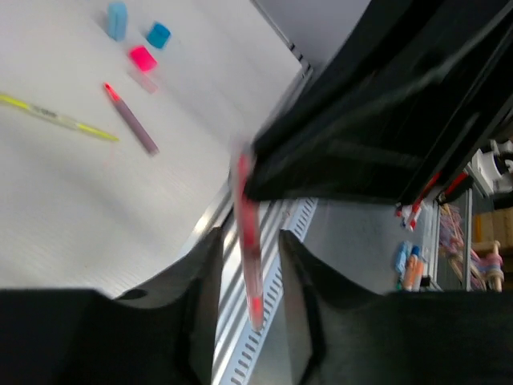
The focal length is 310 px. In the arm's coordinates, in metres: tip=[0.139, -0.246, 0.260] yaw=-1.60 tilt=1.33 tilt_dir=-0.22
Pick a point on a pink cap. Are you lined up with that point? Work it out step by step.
Pink cap: at (143, 59)
Where the gripper would land, going straight down: (109, 283)
Offset right in the image: about -0.015 m (as if seen from straight overhead; perspective puts the point's pixel right of the landing spot)
Offset up in the image: about 0.292 m
Image right, in the arm's axes = (cos(yaw), sin(yaw)) = (cos(-1.60), sin(-1.60)) = (-0.029, -1.000)
Image up, in the arm's axes = (-sin(yaw), cos(yaw)) = (1.000, -0.029)
Move = offset right * image right + offset up * image up = -0.015 * (-0.029, -1.000) + 0.292 * (1.000, -0.029) = (0.292, 0.007) m
Target = tip + move = (0.139, -0.246) + (0.292, 0.007) = (0.431, -0.239) m
Distance to move = sqrt(0.292^2 + 0.007^2) = 0.292 m
Lined up (within 0.02 m)? 0.292 >= 0.02, so no
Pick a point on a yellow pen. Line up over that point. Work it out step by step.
Yellow pen: at (40, 112)
Where the gripper would land, going straight down: (109, 283)
Offset right in the image: about -0.103 m
Offset up in the image: about 0.169 m
Image right, in the arm's axes = (cos(yaw), sin(yaw)) = (cos(-1.60), sin(-1.60)) = (-0.029, -1.000)
Image up, in the arm's axes = (-sin(yaw), cos(yaw)) = (1.000, -0.029)
Move = offset right * image right + offset up * image up = -0.103 * (-0.029, -1.000) + 0.169 * (1.000, -0.029) = (0.172, 0.098) m
Target = tip + move = (0.139, -0.246) + (0.172, 0.098) = (0.311, -0.148) m
Distance to move = sqrt(0.172^2 + 0.098^2) = 0.198 m
Lined up already (within 0.02 m)? 0.198 >= 0.02, so no
